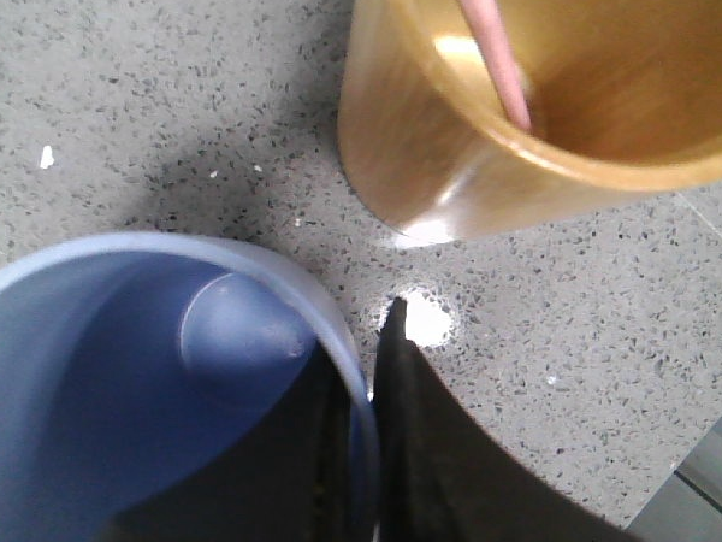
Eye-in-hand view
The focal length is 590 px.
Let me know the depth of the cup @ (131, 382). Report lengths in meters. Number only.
0.155
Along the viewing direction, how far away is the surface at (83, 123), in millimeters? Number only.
204
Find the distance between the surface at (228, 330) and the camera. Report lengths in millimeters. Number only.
193
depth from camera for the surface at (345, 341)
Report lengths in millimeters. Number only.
111
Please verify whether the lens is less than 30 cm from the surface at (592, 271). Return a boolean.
true
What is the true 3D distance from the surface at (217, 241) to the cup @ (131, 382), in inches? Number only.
2.9
